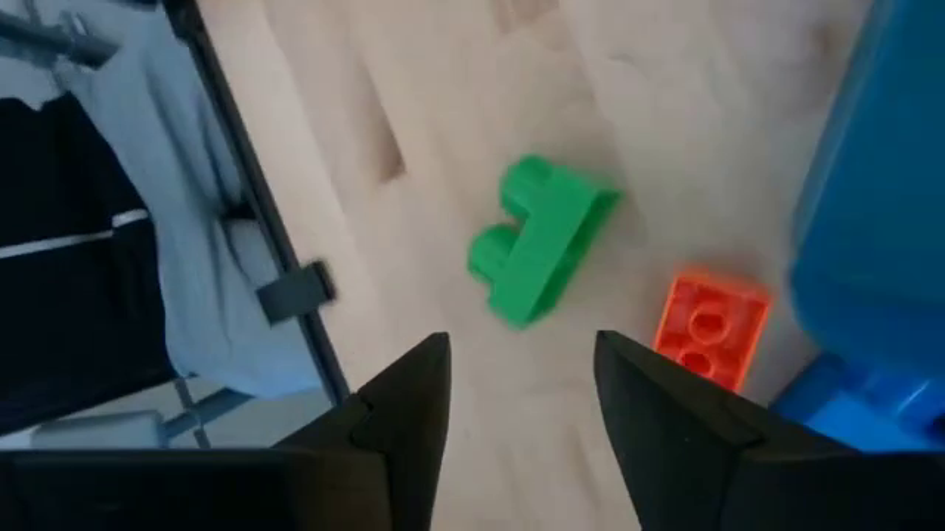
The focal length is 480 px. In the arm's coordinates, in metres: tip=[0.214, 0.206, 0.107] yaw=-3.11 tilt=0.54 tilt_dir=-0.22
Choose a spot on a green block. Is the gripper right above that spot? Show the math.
Green block: at (539, 251)
Going straight down, the gripper lands at: (625, 264)
Error right in the picture ≈ -0.025 m
Error up in the picture ≈ 0.009 m
Picture right, in the arm's axes = (cos(yaw), sin(yaw)) = (cos(-3.11), sin(-3.11)) = (-1.000, -0.032)
Picture up, in the arm's axes = (-sin(yaw), cos(yaw)) = (0.032, -1.000)
Move = error right * picture right + error up * picture up = -0.025 * (-1.000, -0.032) + 0.009 * (0.032, -1.000) = (0.025, -0.008) m
Goal = tip + move = (0.214, 0.206) + (0.025, -0.008) = (0.239, 0.198) m
Distance to move = sqrt(0.025^2 + (-0.008)^2) = 0.026 m
Lined up (within 0.02 m)? 0.026 >= 0.02, so no
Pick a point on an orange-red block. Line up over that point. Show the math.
Orange-red block: at (713, 329)
Going straight down, the gripper lands at: (625, 264)
Error right in the picture ≈ 0.036 m
Error up in the picture ≈ -0.016 m
Picture right, in the arm's axes = (cos(yaw), sin(yaw)) = (cos(-3.11), sin(-3.11)) = (-1.000, -0.032)
Picture up, in the arm's axes = (-sin(yaw), cos(yaw)) = (0.032, -1.000)
Move = error right * picture right + error up * picture up = 0.036 * (-1.000, -0.032) + (-0.016) * (0.032, -1.000) = (-0.037, 0.015) m
Goal = tip + move = (0.214, 0.206) + (-0.037, 0.015) = (0.177, 0.221) m
Distance to move = sqrt((-0.037)^2 + 0.015^2) = 0.040 m
Lined up already (within 0.02 m)? 0.040 >= 0.02, so no
